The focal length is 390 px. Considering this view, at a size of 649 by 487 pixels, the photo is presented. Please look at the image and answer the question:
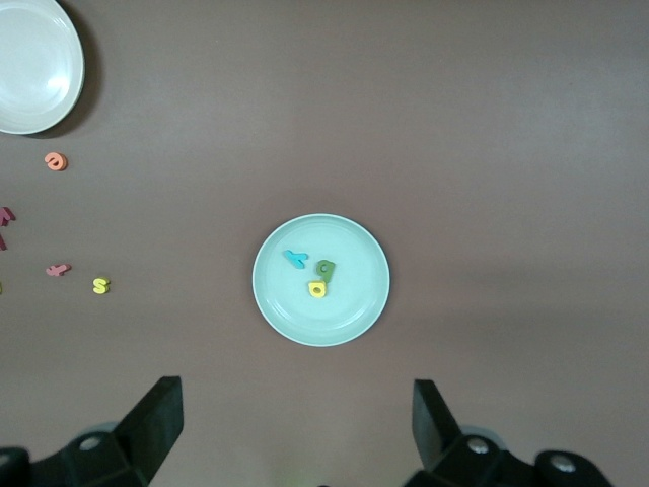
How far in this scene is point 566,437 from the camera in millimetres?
621

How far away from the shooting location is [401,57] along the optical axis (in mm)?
530

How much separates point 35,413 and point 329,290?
1.760ft

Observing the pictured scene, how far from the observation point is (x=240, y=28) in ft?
1.740

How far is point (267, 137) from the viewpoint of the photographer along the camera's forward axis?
0.555 m

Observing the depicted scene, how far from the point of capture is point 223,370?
624 millimetres

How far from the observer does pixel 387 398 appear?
0.621 metres

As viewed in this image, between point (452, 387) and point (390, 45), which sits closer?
point (390, 45)

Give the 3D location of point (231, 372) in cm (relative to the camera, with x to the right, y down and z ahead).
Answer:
(-15.2, 20.3, 62.4)

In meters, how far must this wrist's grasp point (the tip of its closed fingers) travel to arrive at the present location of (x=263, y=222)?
0.432

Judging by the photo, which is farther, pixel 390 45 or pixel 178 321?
pixel 178 321

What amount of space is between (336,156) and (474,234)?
9.03 inches

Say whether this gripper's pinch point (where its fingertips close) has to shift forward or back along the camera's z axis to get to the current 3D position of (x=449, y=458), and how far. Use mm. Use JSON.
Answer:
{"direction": "back", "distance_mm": 62}

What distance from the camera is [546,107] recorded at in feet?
1.752

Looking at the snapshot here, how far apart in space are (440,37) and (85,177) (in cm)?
54.2

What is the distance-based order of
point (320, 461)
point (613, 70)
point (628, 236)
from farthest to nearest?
point (320, 461), point (628, 236), point (613, 70)

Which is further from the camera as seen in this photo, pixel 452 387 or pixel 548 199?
pixel 452 387

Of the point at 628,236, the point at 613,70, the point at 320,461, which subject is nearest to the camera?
the point at 613,70

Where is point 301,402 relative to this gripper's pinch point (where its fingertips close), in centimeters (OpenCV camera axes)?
(-3.0, 19.2, 46.5)

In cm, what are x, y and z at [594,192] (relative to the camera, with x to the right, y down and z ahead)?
(38.0, -7.5, 55.2)

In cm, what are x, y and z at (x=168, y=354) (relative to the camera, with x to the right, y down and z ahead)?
(-25.2, 17.4, 62.2)

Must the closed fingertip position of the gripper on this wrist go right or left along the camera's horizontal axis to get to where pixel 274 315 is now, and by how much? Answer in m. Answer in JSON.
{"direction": "left", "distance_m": 0.068}

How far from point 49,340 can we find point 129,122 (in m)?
0.373

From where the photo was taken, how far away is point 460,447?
0.105 meters

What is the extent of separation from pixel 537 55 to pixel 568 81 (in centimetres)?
5.5

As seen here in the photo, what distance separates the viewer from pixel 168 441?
0.453 feet

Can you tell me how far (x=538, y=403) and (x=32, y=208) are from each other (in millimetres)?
835
